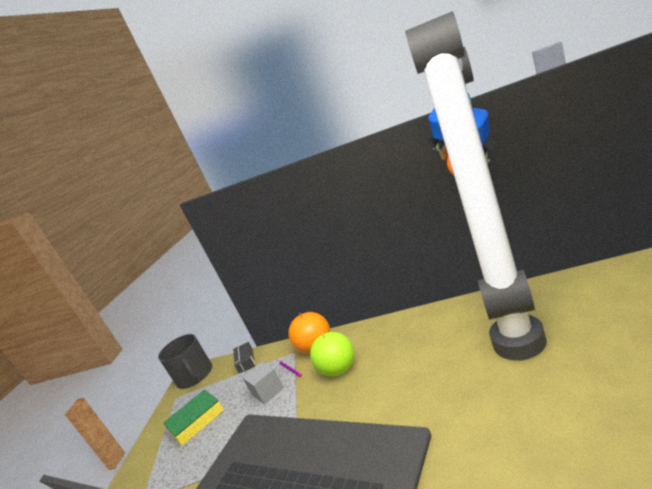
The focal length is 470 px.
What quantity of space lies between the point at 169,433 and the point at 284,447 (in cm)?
28.7

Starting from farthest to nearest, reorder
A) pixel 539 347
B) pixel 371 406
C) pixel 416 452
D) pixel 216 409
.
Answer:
1. pixel 216 409
2. pixel 371 406
3. pixel 539 347
4. pixel 416 452

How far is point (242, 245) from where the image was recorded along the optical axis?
1349mm

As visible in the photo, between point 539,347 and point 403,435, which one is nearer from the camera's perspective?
point 403,435

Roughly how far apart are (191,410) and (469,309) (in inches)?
21.80

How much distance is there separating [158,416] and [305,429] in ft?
1.242

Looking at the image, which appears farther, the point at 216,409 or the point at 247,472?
the point at 216,409

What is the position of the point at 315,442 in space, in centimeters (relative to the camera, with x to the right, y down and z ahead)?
(-1.5, 30.1, 70.8)

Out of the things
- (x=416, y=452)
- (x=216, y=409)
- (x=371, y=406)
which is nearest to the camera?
(x=416, y=452)

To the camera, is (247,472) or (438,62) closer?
(438,62)

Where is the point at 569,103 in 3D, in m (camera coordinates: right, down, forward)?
(0.558, -0.325, 1.073)

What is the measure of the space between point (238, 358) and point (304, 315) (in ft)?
0.598

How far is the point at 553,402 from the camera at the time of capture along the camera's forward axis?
62.9 centimetres

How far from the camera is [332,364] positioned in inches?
32.05

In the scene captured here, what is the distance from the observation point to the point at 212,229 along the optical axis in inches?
52.70

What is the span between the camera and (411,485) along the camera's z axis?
585 mm

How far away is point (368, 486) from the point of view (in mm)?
606

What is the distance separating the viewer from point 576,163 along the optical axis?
1.129 meters

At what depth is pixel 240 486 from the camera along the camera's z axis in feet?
2.256

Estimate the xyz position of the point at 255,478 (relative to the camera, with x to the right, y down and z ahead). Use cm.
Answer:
(-10.4, 34.6, 68.9)

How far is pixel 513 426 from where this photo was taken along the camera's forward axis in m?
0.620

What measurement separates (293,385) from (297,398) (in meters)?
0.037

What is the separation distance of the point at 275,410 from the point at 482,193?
20.07 inches
